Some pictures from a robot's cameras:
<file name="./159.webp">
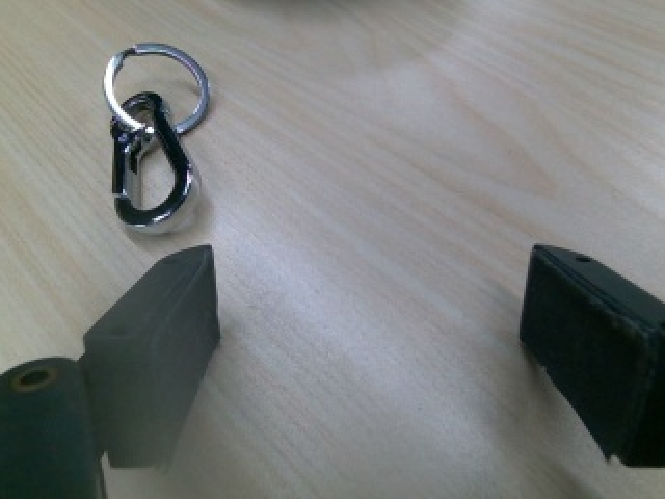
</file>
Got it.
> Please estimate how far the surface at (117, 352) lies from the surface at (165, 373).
around 0.8 cm
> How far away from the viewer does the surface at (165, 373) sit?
around 6.6 cm
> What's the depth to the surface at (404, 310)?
around 10.8 cm
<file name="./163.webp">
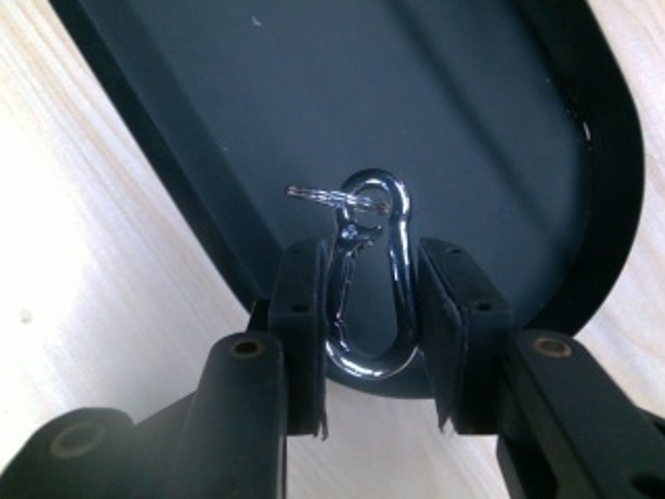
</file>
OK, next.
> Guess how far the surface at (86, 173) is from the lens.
around 18.4 cm
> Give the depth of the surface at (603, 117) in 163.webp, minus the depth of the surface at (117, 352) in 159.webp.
10.7 cm
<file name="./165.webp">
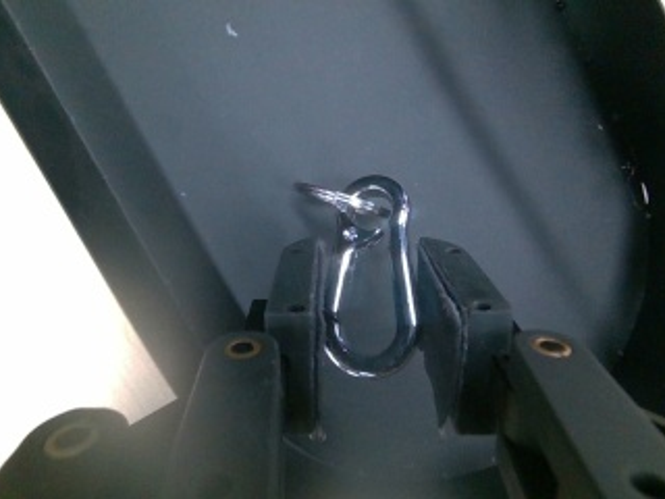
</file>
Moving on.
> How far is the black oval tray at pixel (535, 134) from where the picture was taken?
around 14.2 cm
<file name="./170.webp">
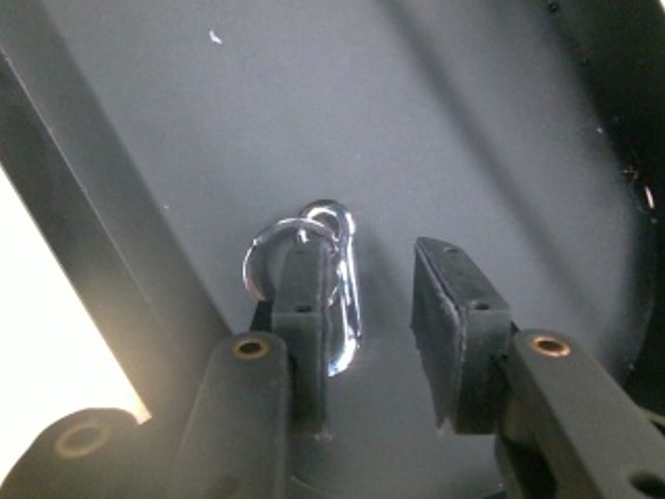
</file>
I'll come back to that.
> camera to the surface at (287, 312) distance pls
around 7.6 cm
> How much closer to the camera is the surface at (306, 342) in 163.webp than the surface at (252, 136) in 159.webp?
5.9 cm
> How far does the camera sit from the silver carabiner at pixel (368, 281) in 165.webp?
around 14.1 cm
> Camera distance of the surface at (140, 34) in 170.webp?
around 13.2 cm
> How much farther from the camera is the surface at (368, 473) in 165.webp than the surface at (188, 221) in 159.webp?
2.8 cm
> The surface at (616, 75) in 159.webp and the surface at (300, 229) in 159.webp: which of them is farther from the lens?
the surface at (616, 75) in 159.webp
